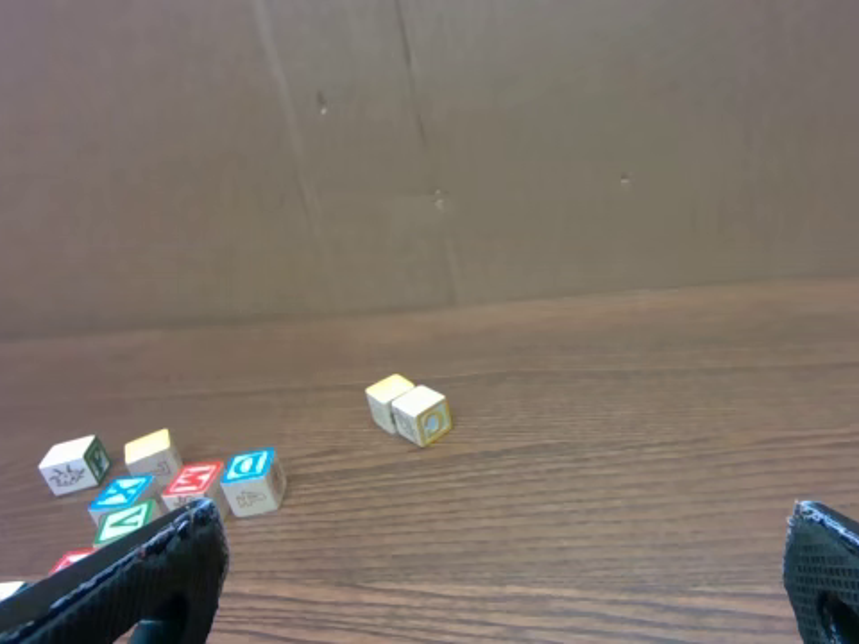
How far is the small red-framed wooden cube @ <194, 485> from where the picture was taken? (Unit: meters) 0.382
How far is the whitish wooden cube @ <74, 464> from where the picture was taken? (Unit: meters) 0.434
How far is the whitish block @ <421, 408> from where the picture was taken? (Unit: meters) 0.425
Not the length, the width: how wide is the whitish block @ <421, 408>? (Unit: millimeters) 44
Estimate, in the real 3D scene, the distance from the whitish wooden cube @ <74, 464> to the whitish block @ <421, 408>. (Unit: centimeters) 26.7
